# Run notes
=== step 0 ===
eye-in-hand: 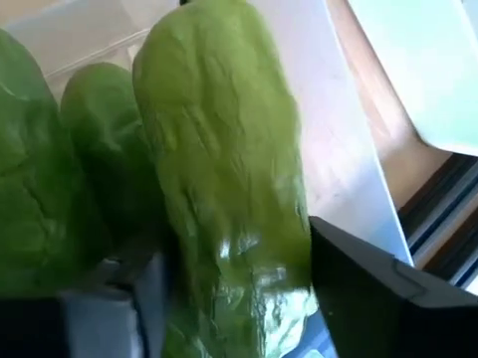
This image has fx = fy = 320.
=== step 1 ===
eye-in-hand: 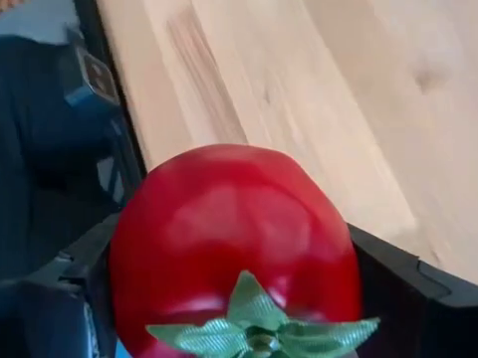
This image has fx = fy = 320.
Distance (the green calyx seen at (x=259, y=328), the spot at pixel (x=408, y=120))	9.6 inches
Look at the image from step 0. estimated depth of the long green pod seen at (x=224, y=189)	3.2 inches
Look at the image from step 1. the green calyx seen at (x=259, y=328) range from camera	2.5 inches
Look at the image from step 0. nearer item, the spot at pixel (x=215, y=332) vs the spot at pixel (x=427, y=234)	the spot at pixel (x=215, y=332)
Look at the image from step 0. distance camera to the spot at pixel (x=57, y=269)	3.3 inches
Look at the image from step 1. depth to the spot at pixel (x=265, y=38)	11.6 inches
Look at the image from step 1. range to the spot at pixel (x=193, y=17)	12.5 inches
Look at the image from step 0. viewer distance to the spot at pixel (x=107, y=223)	3.8 inches
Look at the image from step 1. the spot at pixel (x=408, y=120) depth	10.2 inches
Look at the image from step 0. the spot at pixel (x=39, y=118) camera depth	3.0 inches
